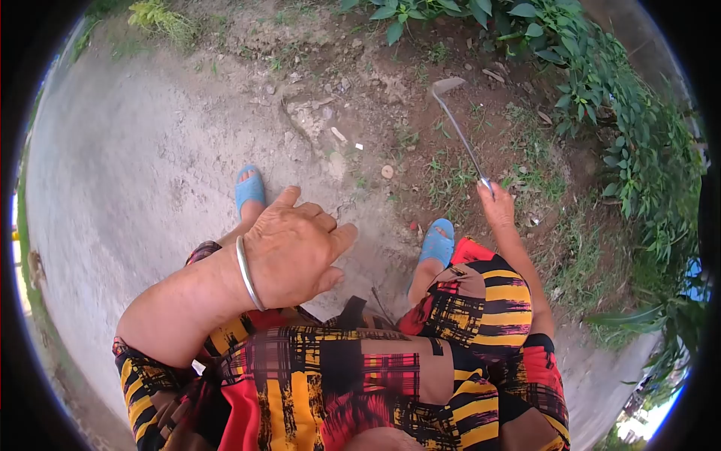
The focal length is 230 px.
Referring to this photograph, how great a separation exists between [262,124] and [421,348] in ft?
2.150

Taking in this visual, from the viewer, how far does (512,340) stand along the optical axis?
196 millimetres

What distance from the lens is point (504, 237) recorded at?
0.377 metres

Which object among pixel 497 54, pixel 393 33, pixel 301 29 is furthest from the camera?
pixel 497 54

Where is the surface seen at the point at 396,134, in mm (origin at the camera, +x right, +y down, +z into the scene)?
(79, -239, 563)

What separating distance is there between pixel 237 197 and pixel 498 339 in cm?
63.9

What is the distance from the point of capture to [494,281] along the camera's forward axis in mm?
226

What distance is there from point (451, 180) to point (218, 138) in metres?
0.691

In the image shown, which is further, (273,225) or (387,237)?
(387,237)

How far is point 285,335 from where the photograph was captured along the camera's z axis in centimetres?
21.4

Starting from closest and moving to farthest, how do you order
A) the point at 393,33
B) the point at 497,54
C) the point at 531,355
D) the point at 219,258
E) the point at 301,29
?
the point at 219,258, the point at 531,355, the point at 393,33, the point at 301,29, the point at 497,54

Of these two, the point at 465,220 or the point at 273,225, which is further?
the point at 465,220

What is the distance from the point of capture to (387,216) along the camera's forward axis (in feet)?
2.039

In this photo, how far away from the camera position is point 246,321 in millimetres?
234

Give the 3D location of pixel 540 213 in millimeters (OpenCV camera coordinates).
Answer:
(539, -43, 563)

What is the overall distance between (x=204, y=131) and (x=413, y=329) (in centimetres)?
77.5

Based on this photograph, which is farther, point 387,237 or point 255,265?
point 387,237

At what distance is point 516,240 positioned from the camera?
372mm

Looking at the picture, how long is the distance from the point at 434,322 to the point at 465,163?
442mm

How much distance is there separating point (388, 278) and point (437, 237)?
18.0 cm

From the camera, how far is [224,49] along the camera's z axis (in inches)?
19.43

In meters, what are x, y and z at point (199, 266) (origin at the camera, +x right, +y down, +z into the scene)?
(-0.135, 0.032, 0.151)

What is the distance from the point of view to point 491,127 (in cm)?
49.3
